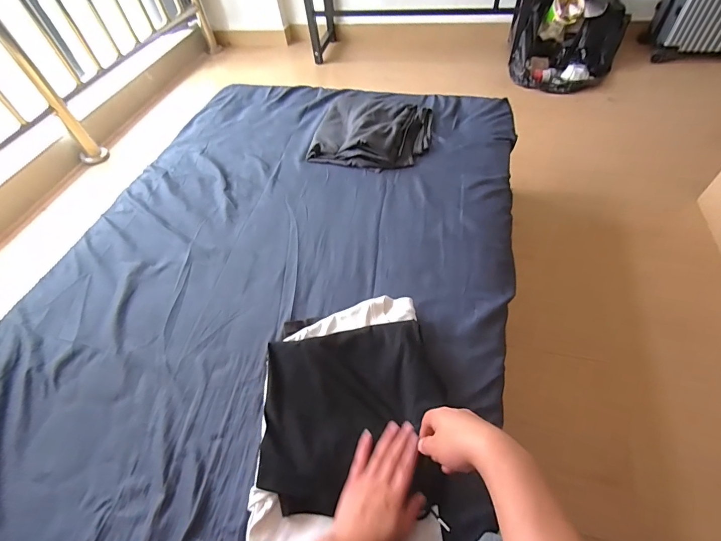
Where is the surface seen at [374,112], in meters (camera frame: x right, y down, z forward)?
(0.040, -0.438, 1.007)

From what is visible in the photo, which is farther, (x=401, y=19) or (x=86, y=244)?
(x=401, y=19)

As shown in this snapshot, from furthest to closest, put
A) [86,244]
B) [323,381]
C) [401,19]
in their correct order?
[401,19], [86,244], [323,381]

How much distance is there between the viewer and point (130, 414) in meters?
0.622

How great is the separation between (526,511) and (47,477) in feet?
2.239

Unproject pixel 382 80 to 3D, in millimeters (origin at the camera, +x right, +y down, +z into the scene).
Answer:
(124, -1051, 2004)

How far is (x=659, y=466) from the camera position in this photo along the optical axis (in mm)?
810

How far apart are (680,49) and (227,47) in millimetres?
2324

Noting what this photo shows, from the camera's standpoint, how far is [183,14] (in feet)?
6.396

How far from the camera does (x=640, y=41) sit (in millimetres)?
1721

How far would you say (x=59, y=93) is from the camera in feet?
4.850

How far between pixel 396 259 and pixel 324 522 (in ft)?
1.521

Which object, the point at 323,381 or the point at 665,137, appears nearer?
the point at 323,381

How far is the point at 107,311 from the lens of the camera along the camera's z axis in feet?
2.417

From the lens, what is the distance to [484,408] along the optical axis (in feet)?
1.850

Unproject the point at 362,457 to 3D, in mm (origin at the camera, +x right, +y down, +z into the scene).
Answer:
(2, 259, 503)

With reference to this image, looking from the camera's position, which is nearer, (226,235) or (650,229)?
(226,235)

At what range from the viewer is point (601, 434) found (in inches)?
33.24

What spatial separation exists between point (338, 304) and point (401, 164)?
433mm

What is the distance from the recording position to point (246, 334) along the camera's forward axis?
0.684 meters

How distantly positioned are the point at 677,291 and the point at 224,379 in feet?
4.172

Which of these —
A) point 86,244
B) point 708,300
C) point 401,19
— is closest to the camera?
point 86,244

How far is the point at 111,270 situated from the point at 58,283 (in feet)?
0.365
